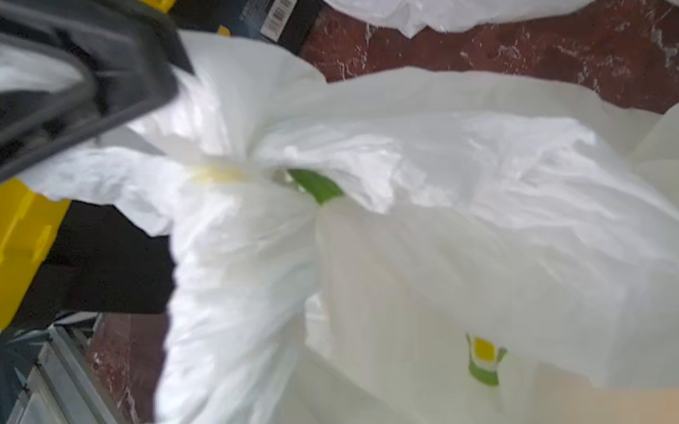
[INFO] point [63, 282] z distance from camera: 49 cm.
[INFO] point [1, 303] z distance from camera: 47 cm.
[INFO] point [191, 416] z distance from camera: 11 cm.
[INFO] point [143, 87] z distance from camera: 11 cm.
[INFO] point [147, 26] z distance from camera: 11 cm.
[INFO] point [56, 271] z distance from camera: 48 cm.
